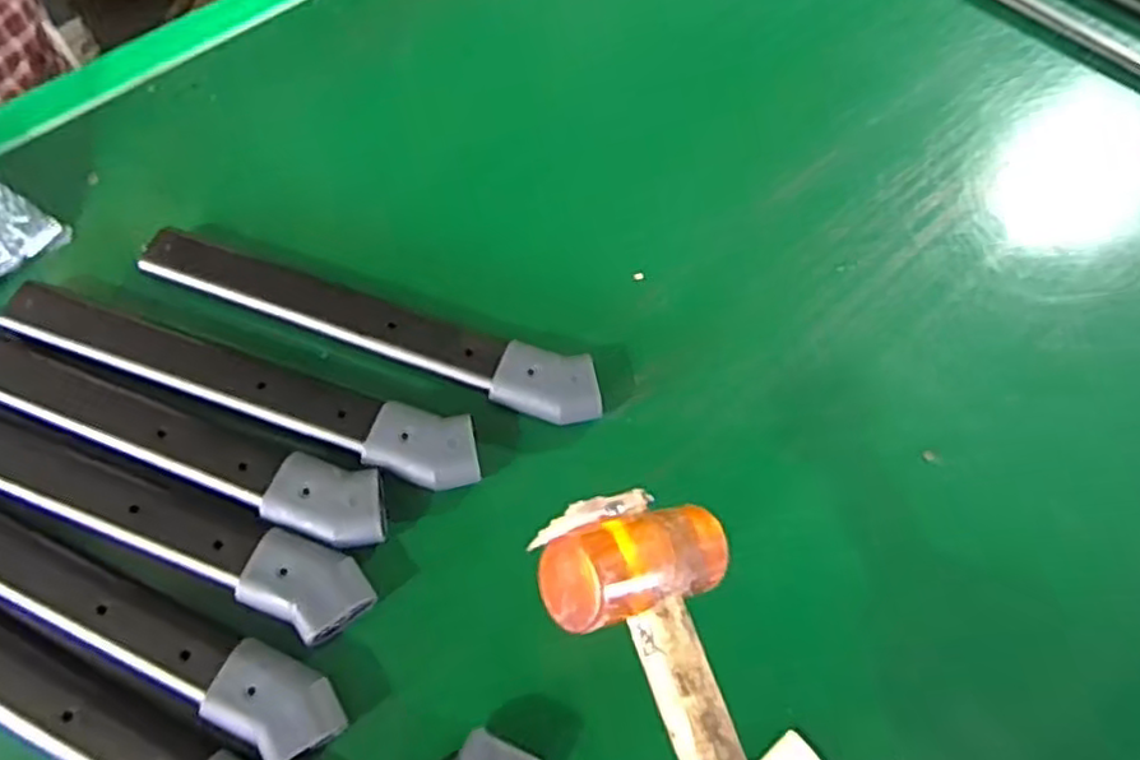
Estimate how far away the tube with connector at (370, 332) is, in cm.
64.8
